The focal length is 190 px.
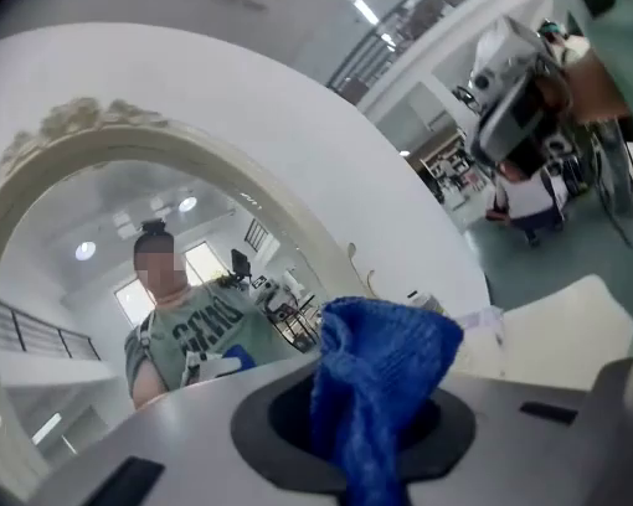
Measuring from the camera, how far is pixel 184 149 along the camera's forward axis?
0.24 metres

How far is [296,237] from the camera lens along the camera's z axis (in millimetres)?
285

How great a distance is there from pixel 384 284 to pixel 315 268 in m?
0.15

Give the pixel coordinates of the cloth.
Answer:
[381, 381]

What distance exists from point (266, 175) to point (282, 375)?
11.11 inches

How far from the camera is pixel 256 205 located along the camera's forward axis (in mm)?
295

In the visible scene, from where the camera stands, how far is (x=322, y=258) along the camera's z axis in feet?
0.90

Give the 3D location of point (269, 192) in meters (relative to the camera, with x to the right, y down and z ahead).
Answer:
(-0.070, -0.089, 0.275)

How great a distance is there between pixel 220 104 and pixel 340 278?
429mm

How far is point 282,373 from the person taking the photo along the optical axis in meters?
0.08

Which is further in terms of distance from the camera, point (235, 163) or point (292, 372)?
point (235, 163)

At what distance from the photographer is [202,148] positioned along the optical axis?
0.809 ft

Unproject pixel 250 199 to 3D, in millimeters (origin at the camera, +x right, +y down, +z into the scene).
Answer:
(-107, -86, 293)

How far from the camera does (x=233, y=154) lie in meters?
0.27

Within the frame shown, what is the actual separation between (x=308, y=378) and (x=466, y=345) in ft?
1.28

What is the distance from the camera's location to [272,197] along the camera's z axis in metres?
0.28
